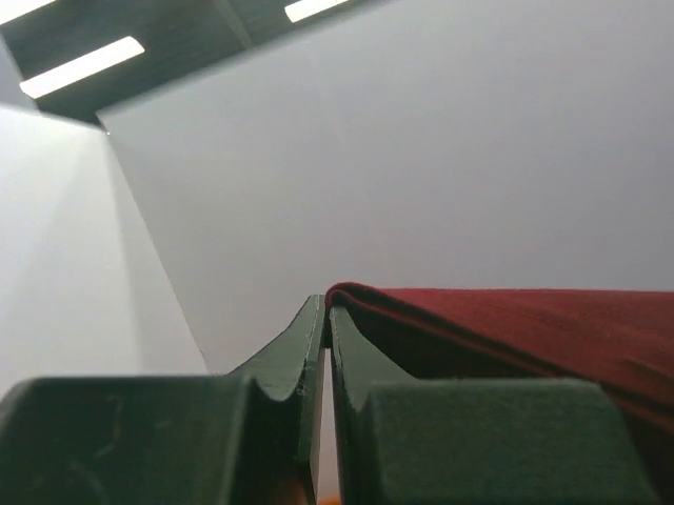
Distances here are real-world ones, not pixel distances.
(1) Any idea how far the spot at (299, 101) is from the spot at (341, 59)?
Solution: Straight line: 9 centimeters.
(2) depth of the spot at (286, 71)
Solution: The camera is 64 centimeters from the spot at (286, 71).
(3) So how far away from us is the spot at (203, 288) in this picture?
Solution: 73 centimeters or so.
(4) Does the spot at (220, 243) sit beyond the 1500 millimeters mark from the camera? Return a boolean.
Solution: false
